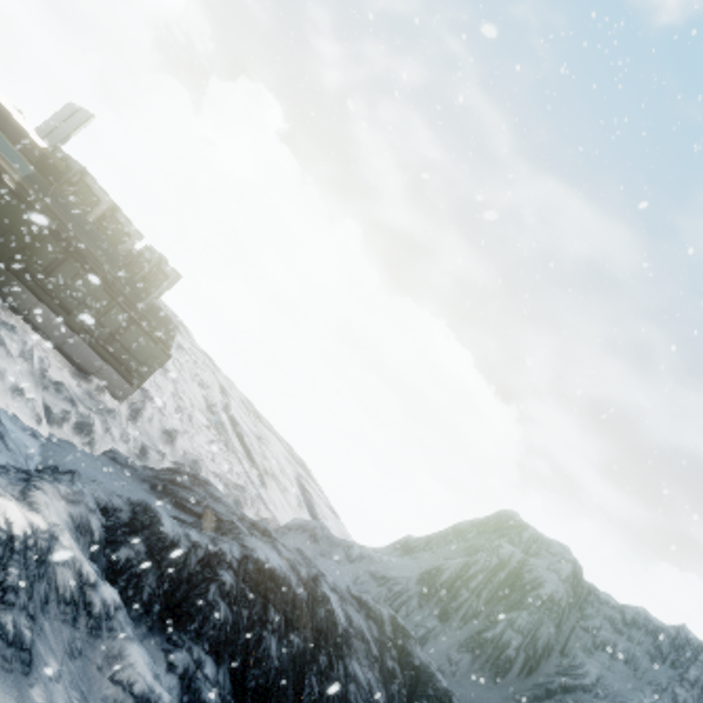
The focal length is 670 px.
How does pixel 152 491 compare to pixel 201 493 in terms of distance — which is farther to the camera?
pixel 201 493

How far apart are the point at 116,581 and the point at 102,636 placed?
118 inches

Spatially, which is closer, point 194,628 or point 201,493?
point 194,628

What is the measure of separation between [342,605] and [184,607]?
947 centimetres

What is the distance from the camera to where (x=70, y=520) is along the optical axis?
36.1 feet

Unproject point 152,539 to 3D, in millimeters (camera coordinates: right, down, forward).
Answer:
(-3981, 3599, 13638)

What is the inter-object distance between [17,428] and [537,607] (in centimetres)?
2486

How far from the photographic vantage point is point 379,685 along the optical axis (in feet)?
67.7

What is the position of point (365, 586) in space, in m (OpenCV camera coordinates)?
(0.41, 10.64, 33.63)

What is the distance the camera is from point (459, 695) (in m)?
29.5

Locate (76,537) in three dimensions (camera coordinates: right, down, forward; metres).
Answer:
(-4.45, 2.91, 11.00)

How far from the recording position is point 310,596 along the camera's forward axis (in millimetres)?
17336

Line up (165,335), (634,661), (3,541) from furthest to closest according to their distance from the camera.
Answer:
(634,661), (165,335), (3,541)

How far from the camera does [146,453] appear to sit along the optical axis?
80.1ft

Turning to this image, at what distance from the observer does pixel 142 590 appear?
1263cm

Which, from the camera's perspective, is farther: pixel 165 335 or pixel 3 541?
pixel 165 335

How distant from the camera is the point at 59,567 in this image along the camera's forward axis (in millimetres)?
9062

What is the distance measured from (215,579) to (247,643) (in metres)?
1.43

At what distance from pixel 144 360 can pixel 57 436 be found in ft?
21.6

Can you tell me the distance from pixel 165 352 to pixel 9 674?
1908cm

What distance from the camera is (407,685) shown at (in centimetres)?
2282

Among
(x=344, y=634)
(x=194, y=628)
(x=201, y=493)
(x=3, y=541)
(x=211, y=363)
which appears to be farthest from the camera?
(x=211, y=363)

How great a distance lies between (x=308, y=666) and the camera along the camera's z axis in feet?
53.3
